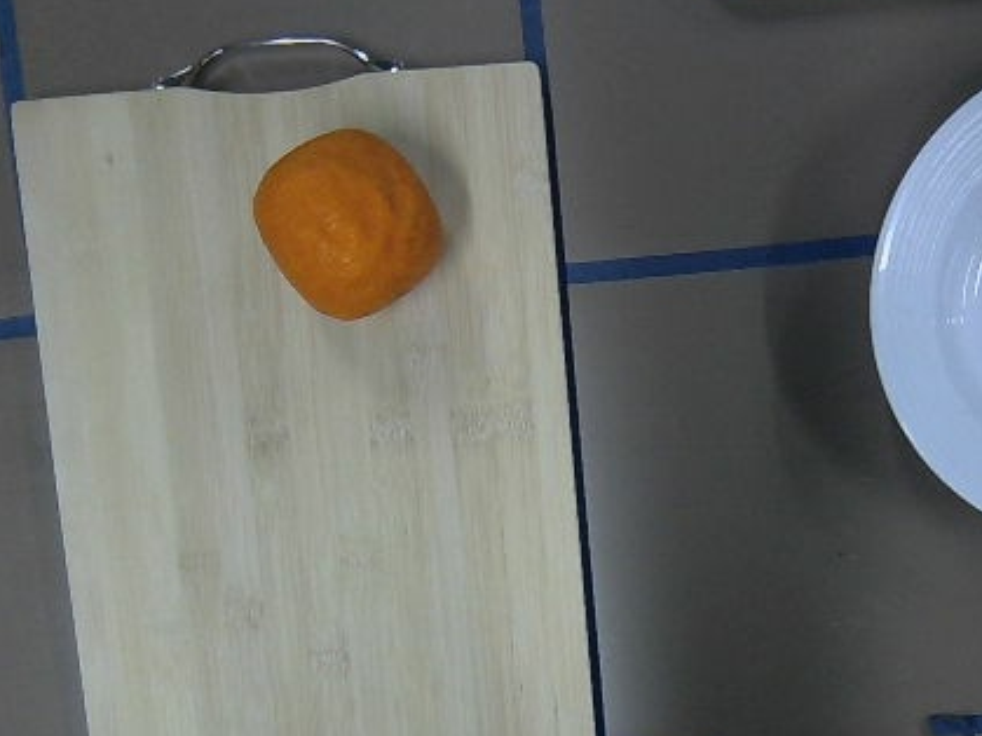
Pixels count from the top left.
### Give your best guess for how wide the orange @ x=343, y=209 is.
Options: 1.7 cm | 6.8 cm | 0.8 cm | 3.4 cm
6.8 cm

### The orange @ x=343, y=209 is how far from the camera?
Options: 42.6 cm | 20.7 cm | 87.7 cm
42.6 cm

